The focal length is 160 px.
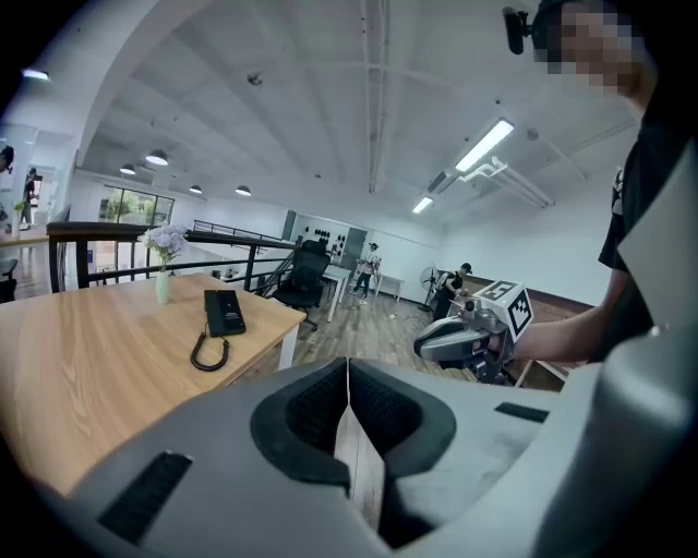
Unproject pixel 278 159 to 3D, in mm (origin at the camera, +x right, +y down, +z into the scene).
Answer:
(-1995, -3470, 3908)

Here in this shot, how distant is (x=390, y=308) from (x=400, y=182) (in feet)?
11.278

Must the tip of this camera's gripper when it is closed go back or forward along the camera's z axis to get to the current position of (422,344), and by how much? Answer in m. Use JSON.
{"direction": "forward", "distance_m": 0.110}

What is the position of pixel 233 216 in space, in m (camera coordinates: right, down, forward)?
(-4.358, -2.444, 5.330)

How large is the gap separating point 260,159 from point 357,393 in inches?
233.21

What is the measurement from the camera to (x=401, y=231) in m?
5.207

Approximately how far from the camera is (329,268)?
8.931ft

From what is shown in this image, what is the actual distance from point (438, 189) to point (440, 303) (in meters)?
2.490

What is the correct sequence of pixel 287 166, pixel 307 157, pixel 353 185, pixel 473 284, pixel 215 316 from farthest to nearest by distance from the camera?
pixel 353 185 → pixel 287 166 → pixel 307 157 → pixel 473 284 → pixel 215 316

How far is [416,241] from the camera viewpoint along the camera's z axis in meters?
5.175

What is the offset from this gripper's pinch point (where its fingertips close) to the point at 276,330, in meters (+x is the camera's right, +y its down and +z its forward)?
(-0.284, 0.142, 0.481)

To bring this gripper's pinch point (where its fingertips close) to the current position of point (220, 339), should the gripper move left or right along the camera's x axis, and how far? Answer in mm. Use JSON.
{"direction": "left", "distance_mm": 403}

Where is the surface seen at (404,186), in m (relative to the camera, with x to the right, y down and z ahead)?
(1.568, -2.627, 4.139)

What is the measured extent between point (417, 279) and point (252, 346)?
5.467m

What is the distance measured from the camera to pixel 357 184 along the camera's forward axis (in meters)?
4.865

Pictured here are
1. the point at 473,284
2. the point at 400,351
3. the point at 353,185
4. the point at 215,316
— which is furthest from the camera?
the point at 353,185

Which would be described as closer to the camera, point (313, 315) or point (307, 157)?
point (313, 315)

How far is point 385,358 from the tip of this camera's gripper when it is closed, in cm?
210.8

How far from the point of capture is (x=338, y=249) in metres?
5.507

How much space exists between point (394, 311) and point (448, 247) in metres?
2.679

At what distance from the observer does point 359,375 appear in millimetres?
91

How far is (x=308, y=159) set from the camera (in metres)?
3.818

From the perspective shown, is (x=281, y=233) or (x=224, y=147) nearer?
(x=224, y=147)

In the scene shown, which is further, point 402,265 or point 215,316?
point 402,265

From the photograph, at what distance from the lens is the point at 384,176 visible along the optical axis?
153.26 inches

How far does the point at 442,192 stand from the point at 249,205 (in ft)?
20.295

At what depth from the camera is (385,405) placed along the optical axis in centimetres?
6.9
